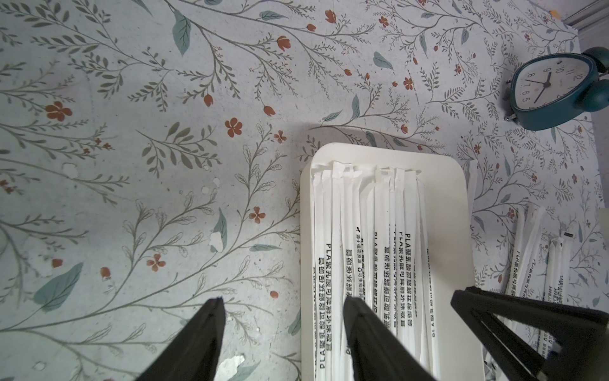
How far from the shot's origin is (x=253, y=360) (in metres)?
0.18

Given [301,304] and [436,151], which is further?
[436,151]

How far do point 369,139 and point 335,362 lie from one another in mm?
211

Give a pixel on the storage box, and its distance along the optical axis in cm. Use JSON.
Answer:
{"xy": [445, 198], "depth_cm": 24.2}

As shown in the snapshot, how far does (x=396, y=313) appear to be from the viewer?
8.63 inches

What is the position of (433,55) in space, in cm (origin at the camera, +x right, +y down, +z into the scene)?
(19.7, -17.4, 29.8)

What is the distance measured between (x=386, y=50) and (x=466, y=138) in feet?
0.54

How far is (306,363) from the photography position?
180mm

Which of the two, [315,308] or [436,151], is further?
[436,151]

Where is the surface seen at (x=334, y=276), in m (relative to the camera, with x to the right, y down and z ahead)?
(0.039, 0.077, 0.200)

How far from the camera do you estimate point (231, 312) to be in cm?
17.8

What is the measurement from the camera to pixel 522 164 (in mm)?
340

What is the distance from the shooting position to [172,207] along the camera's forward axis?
17.3cm

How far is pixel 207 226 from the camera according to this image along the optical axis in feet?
0.59

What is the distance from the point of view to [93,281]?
0.15m

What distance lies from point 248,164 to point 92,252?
5.10 inches

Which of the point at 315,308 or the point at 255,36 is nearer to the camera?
the point at 315,308

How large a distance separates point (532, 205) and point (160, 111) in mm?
520
